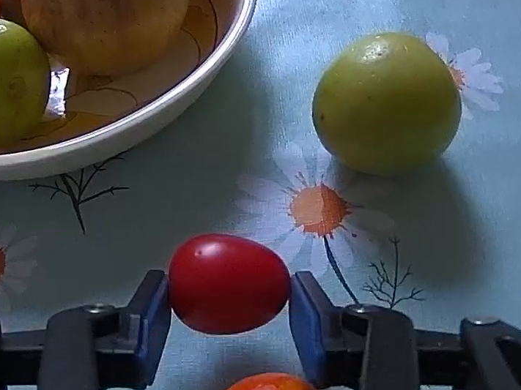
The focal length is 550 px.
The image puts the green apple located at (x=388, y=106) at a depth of 184 mm.
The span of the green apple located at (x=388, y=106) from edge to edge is 53 mm.
